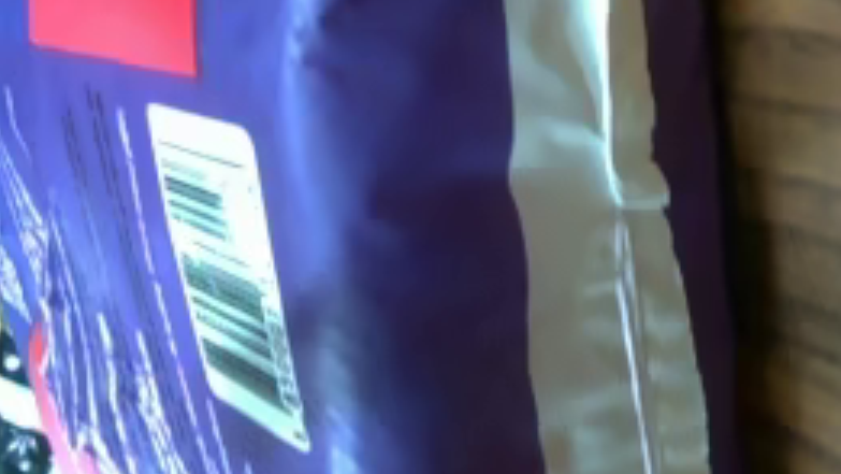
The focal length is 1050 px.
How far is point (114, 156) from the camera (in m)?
0.114
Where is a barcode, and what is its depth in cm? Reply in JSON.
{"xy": [204, 146], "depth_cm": 9.8}
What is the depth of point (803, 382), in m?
0.125
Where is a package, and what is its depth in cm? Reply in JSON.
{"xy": [327, 117], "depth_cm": 8.6}
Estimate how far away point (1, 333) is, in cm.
26.1
